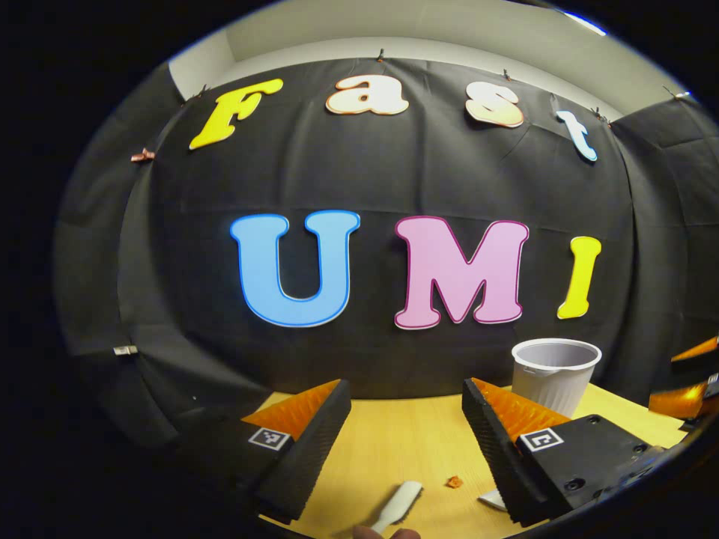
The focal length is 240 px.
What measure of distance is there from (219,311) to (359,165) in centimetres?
52.2

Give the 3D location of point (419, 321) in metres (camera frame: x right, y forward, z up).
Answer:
(0.131, 0.514, -0.134)

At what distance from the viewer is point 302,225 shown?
19.81 inches

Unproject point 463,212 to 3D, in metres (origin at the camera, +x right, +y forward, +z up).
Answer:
(0.225, 0.476, 0.144)

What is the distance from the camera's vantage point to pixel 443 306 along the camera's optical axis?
1.683 ft

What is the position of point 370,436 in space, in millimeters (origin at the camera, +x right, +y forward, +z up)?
(2, 423, -431)

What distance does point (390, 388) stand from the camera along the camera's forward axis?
1.816 ft

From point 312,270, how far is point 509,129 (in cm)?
65.2

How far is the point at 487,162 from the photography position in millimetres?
459

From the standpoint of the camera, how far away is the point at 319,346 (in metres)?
0.551

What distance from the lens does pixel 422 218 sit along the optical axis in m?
0.485

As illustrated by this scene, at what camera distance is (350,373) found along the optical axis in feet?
1.826

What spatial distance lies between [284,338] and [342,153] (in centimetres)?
50.7

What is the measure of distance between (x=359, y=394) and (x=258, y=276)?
1.402 ft

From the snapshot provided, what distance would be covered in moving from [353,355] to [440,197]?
462 millimetres

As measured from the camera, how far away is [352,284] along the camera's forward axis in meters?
0.522

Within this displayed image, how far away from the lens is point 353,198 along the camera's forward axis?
19.32 inches

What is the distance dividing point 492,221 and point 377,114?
40.1 centimetres
